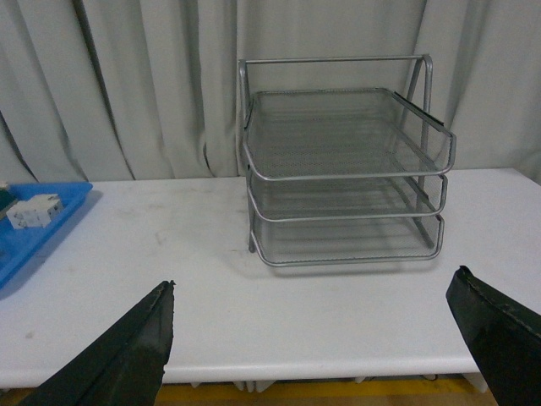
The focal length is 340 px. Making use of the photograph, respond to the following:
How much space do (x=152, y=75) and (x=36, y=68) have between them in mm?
212

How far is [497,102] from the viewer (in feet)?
2.066

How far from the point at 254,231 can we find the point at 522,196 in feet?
1.839

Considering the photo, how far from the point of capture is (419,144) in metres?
0.505

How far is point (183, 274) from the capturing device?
0.498 m

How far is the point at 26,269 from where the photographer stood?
0.521 meters

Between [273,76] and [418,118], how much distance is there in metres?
0.277

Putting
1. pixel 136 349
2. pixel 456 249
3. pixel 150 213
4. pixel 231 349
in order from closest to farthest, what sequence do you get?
pixel 136 349 < pixel 231 349 < pixel 456 249 < pixel 150 213

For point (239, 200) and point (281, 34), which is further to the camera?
point (239, 200)

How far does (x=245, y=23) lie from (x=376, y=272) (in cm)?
46.0

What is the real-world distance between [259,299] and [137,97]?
0.446 meters

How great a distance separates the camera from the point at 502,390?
81mm

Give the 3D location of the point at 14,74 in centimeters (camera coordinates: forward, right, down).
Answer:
(61.0, -46.9, -24.4)

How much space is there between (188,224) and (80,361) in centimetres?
55.5

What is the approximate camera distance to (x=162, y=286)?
3.68 inches

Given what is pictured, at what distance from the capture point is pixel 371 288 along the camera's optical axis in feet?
1.526

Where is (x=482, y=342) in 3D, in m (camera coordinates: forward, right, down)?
(0.086, 0.055, 0.035)

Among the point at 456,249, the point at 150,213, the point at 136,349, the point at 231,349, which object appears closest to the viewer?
the point at 136,349

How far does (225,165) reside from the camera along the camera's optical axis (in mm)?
720

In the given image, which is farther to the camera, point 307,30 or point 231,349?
point 307,30

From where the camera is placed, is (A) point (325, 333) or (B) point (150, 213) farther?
(B) point (150, 213)

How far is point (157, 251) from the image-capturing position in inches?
21.55

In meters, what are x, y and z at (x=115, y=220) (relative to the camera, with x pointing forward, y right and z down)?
(0.630, -0.292, 0.025)
